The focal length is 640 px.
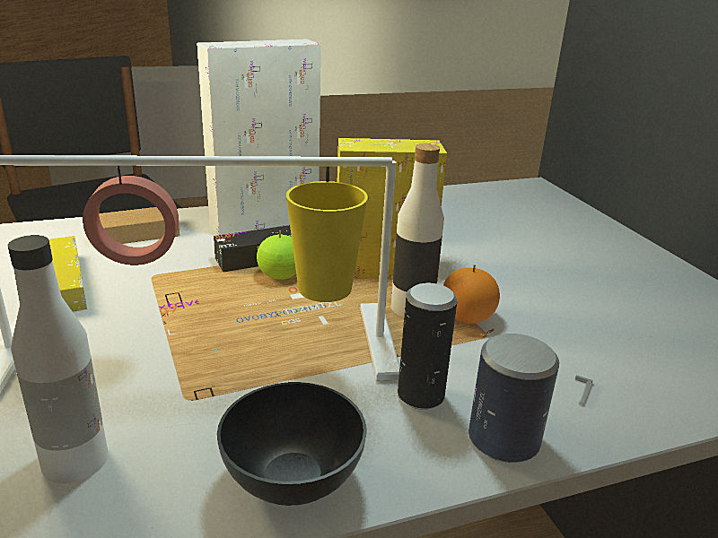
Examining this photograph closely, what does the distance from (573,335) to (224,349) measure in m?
0.453

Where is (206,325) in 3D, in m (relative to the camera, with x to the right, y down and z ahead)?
(-0.197, 0.074, 0.837)

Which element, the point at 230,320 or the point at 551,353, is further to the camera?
the point at 230,320

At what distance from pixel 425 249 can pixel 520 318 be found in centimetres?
17.7

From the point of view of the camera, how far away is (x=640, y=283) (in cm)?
99.3

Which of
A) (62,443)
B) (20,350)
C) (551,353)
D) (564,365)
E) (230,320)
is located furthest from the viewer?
(230,320)

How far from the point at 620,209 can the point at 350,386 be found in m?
0.722

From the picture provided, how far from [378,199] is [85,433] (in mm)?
494

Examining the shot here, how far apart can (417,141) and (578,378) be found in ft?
1.300

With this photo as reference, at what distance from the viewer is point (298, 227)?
2.161ft

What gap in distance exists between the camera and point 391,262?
3.148 feet

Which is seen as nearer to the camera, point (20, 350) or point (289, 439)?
point (20, 350)

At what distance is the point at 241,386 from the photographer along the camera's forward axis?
0.729 metres

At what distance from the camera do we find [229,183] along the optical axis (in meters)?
1.045

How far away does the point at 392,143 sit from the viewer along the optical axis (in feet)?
2.993

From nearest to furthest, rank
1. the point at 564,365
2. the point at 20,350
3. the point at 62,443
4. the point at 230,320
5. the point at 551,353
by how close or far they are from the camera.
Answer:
the point at 20,350, the point at 62,443, the point at 551,353, the point at 564,365, the point at 230,320

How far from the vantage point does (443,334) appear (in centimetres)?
66.2

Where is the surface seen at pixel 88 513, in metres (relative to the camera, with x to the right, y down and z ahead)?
(-0.237, 0.214, 0.565)

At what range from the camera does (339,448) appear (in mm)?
625

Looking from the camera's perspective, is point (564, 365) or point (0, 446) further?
point (564, 365)

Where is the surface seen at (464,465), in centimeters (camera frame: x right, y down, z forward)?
(10.4, 19.4, 63.5)

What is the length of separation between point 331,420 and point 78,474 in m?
0.239

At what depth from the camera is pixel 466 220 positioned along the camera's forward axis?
1188 millimetres
